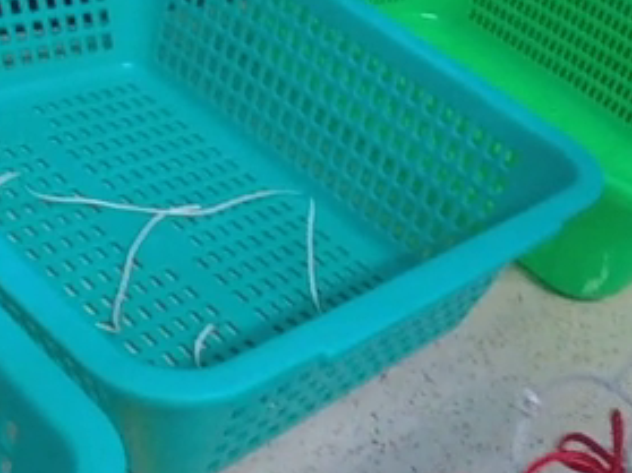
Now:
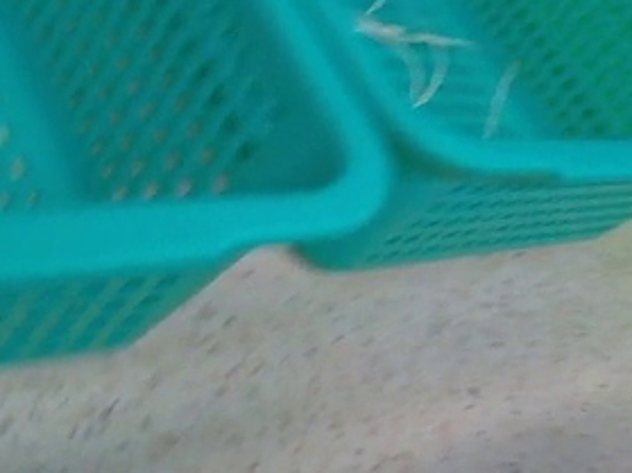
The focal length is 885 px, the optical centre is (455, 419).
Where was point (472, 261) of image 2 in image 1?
[332, 408]
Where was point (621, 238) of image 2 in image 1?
[488, 309]
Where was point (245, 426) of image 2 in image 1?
out of view
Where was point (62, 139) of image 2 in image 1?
out of view
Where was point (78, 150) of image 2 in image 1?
out of view
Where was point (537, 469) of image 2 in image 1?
out of view
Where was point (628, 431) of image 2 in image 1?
out of view
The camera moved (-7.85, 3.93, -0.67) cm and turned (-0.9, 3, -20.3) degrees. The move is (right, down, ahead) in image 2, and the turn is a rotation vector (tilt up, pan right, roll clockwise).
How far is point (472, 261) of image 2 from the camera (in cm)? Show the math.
Same point in image 1: (332, 408)
Lens distortion: small
Corrected for the turn = (332, 408) rotated by (0.9, -3, 20.3) degrees = (299, 344)
Disparity in x = 299 - 472 = -173 px
Pixels from centre = 299 - 455 = -156 px
Depth = (focal length · move right - pixels from centre · move ahead) / disparity = (885 · (-7.85) - (-156) · (-0.67)) / (-173) = (-6947.25 - 104.52) / (-173) = -7051.77 / (-173) = 40.8 cm
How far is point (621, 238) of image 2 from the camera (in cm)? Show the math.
Same point in image 1: (488, 309)
Lens distortion: small
Corrected for the turn = (488, 309) rotated by (0.9, -3, 20.3) degrees = (481, 306)
Disparity in x = 481 - 621 = -140 px
Pixels from centre = 481 - 455 = 26 px
Depth = (focal length · move right - pixels from centre · move ahead) / disparity = (885 · (-7.85) - 26 · (-0.67)) / (-140) = (-6947.25 - (-17.42)) / (-140) = -6929.83 / (-140) = 49.5 cm
